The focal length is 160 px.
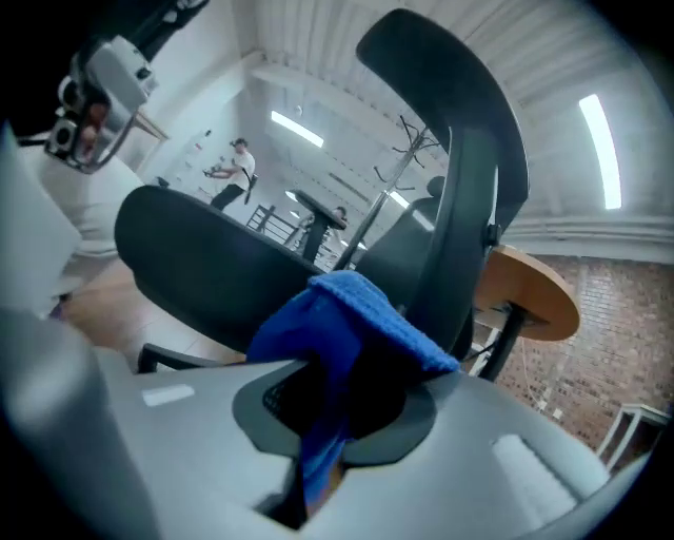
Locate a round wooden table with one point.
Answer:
(527, 290)

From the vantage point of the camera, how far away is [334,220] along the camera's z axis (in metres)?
0.579

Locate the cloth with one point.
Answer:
(353, 311)

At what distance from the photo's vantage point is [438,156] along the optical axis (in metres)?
1.899

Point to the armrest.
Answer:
(463,138)

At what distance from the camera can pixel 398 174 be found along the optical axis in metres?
0.780

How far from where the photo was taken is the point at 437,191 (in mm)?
543

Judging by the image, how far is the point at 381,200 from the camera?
0.773 meters

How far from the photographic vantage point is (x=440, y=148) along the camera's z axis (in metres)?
1.760

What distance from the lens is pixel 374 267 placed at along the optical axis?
511mm
